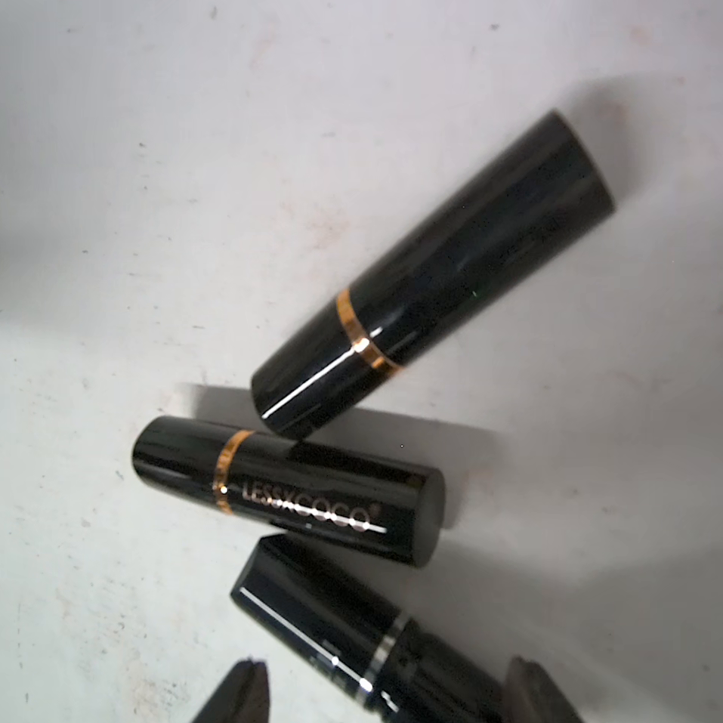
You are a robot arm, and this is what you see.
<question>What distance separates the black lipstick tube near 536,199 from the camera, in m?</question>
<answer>0.082</answer>
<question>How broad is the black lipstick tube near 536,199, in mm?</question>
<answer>18</answer>
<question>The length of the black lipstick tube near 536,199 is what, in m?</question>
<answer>0.078</answer>
